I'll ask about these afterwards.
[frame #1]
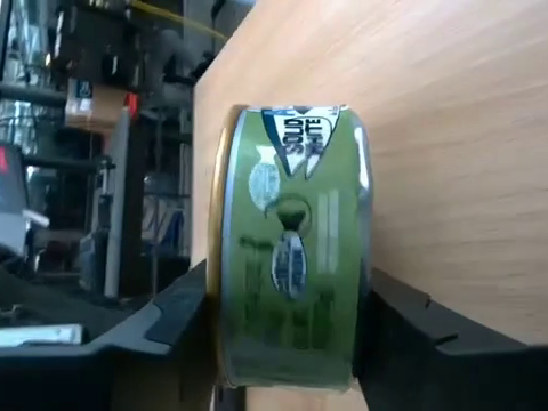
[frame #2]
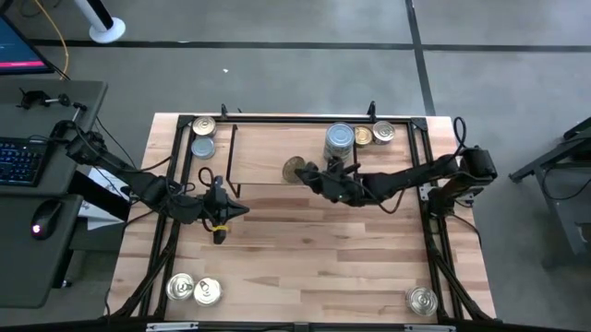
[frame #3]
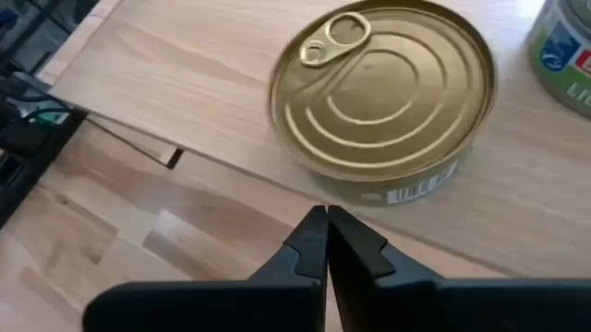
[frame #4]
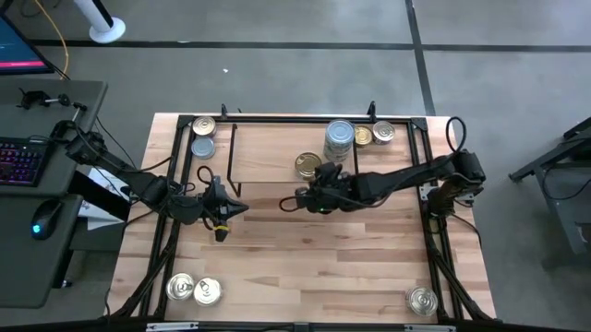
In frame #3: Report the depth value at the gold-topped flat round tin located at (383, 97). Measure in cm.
roughly 11.5 cm

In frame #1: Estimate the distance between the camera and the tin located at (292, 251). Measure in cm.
roughly 7.7 cm

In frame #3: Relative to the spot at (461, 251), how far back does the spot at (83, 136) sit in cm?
roughly 30.8 cm

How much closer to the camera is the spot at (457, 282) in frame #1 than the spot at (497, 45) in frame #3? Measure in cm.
3.3 cm

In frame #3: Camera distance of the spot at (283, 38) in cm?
roughly 18.9 cm

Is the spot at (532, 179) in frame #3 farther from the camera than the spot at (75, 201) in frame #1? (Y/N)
N

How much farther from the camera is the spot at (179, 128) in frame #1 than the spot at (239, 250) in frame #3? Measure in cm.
300.8 cm

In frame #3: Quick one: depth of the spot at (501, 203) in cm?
roughly 12.1 cm

